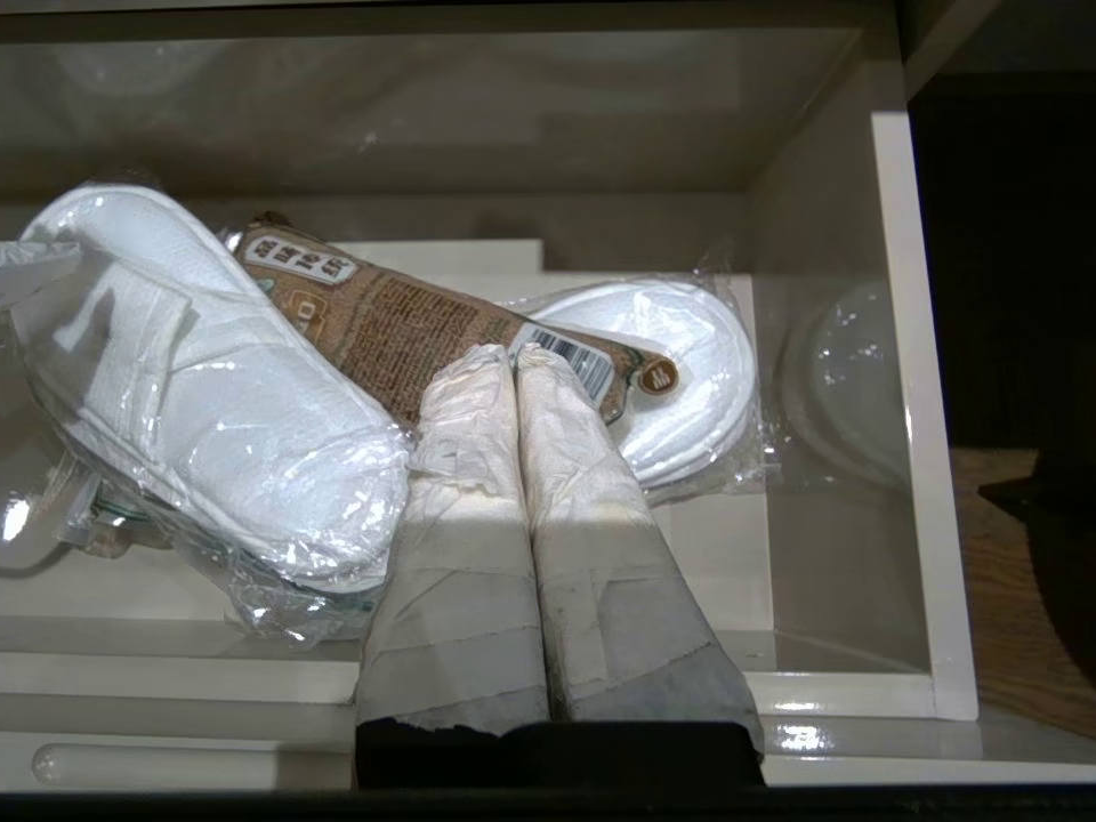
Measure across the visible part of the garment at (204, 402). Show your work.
Actual size: about 9.3 cm
Edge pixels: (128, 477), (286, 323)
Size in the image = sqrt((286 - 128)^2 + (477 - 323)^2) = 221 px
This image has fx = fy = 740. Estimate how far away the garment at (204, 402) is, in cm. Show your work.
Depth = focal length * actual size / size in the image = 740 * 9.3 / 221 = 31.1 cm
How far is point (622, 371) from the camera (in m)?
0.326
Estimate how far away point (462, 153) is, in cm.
36.5
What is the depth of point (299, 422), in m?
0.300
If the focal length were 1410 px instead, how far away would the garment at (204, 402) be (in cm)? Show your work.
Depth = focal length * actual size / size in the image = 1410 * 9.3 / 221 = 59.3 cm
